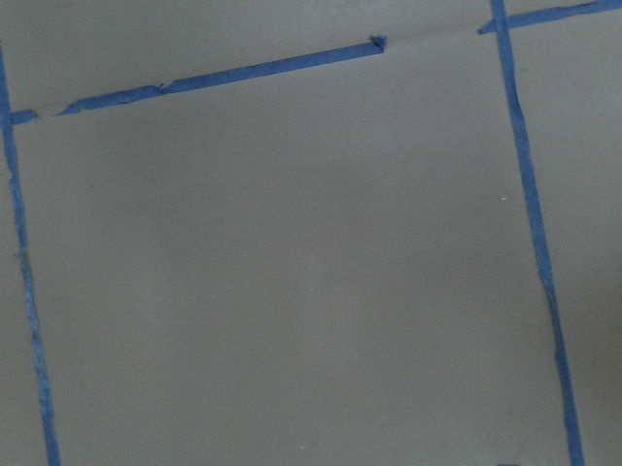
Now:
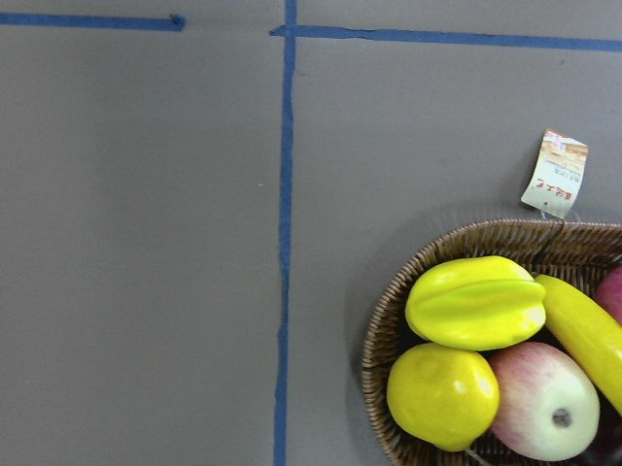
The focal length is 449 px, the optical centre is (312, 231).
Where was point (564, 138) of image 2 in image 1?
out of view
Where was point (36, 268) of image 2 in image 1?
[287, 330]
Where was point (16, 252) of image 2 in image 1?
[263, 318]
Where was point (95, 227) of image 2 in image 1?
[338, 277]
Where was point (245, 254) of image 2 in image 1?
[501, 278]
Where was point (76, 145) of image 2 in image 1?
[301, 195]
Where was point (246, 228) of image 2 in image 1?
[496, 249]
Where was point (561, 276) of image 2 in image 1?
out of view
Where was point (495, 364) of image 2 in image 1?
out of view
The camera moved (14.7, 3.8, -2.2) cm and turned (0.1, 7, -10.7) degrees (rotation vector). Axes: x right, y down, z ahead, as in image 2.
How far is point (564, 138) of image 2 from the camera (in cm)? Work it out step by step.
Same point in image 1: out of view, so can't triangulate
Estimated depth ~ 39.6 cm
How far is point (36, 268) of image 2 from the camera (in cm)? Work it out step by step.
Same point in image 1: (287, 330)
Lens distortion: small
Corrected for the turn = (287, 330) rotated by (-0.1, -7, 10.7) degrees = (213, 321)
Parallax in x = 213 - 36 = 177 px
Pixels from centre = 213 - 312 = -99 px
Depth = (focal length * move right - pixels from centre * move ahead) / parallax = (449 * 14.7 - (-99) * (-2.2)) / 177 = (6600.3 - 217.8) / 177 = 6382.5 / 177 = 36.1 cm
